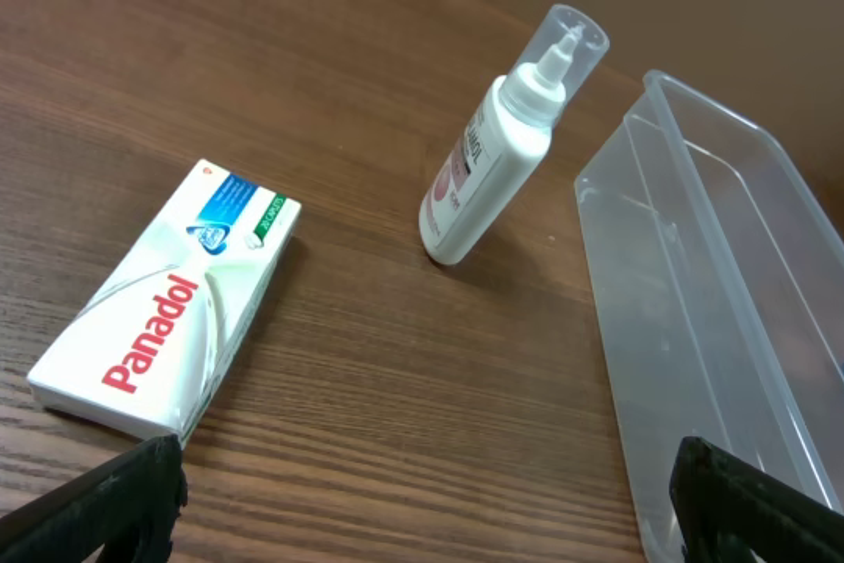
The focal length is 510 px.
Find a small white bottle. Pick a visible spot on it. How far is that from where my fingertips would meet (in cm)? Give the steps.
Where the fingertips would meet: at (426, 462), depth ≈ 9.5 cm
Small white bottle: at (500, 149), depth ≈ 23.3 cm
Forward = object depth - fingertip depth = 23.3 - 9.5 = 13.8 cm
Right of the fingertips ≈ 3.3 cm
Down from the fingertips ≈ -9.5 cm
Distance = √(forward² + right² + down²) = √(13.8² + 3.3² + (-9.5)²) = 17.1 cm
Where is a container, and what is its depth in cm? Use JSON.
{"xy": [740, 311], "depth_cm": 22.9}
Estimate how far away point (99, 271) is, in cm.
21.2
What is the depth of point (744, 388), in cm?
22.1
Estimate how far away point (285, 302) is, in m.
0.243
